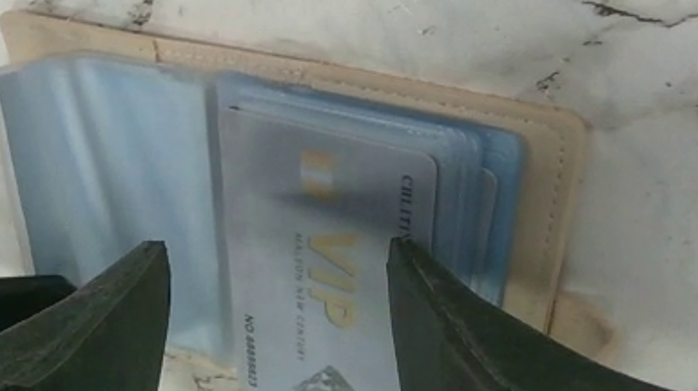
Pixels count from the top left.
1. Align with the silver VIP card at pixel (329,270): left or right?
Measured against the claw, the silver VIP card at pixel (329,270) lies right.
